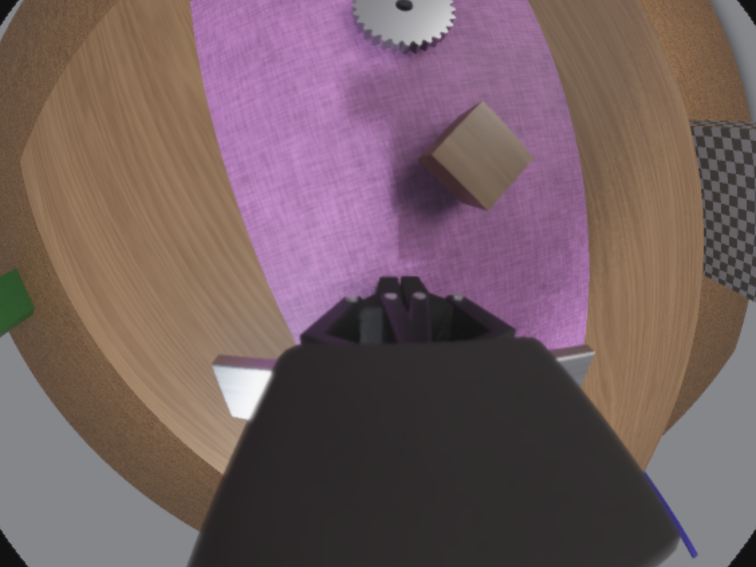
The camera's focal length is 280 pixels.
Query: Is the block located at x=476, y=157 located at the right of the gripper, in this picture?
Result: Yes.
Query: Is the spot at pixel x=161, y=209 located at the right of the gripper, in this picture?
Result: No.
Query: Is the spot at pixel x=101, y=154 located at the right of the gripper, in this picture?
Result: No.
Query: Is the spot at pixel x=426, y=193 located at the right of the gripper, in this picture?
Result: Yes.
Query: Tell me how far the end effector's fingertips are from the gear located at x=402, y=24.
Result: 0.15 m.
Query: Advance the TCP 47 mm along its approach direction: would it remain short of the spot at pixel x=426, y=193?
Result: No.
